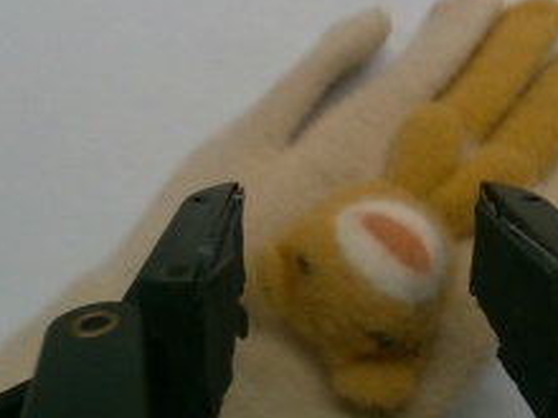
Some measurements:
- Is the point at x=445, y=366 less than 2.7 inches away from where the picture was taken? Write 1 for yes and 0 for no.
- 0
- Distance of the point at x=8, y=173 relative to the point at x=419, y=196? (in inches)
- Approx. 5.6 inches
- Tell me which of the point at x=366, y=406 and the point at x=419, y=196 is more distant from the lens.
- The point at x=419, y=196
- depth from camera for the point at x=95, y=236
(in inches)
- Approx. 7.4 inches
- For this image, determine the depth of the point at x=178, y=252. (in inches)
- Approx. 3.3 inches
